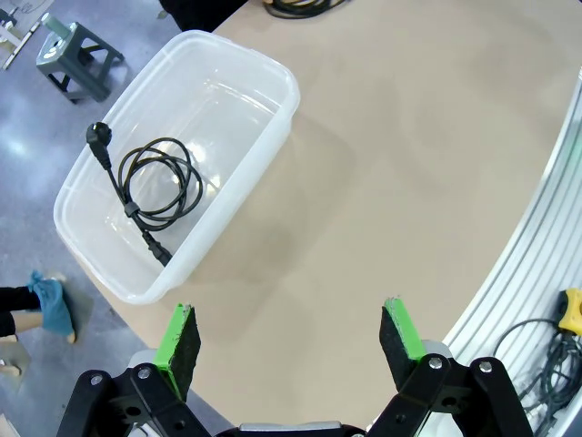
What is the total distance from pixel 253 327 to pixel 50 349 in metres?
1.707

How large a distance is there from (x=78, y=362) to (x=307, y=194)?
1644 mm

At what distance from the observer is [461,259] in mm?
412

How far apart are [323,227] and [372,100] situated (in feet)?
0.676

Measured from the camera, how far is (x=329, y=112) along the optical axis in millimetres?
466

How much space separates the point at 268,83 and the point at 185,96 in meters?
0.150

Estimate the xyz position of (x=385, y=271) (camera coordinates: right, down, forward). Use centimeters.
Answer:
(12.7, 6.2, 42.3)

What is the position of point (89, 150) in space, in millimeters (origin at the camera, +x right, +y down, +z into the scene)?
(-270, -100, 383)

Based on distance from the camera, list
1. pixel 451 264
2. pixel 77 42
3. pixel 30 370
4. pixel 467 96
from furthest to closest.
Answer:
pixel 30 370
pixel 77 42
pixel 467 96
pixel 451 264

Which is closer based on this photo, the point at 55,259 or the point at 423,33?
the point at 423,33

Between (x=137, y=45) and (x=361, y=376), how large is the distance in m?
2.032

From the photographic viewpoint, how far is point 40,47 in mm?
1813

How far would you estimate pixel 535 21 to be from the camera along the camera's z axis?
45.2 cm

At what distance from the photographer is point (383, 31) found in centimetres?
47.9

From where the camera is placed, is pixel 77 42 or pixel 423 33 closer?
pixel 423 33

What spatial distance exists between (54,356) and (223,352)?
64.90 inches

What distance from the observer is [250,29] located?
0.509 meters

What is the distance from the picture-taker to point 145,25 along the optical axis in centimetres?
164.8

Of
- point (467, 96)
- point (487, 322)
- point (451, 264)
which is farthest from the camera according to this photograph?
point (487, 322)

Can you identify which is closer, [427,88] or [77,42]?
[427,88]

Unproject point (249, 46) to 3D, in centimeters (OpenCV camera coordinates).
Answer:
(-6.7, -30.2, 50.3)

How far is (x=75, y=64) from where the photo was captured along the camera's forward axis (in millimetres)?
1294

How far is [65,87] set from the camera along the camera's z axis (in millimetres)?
1500
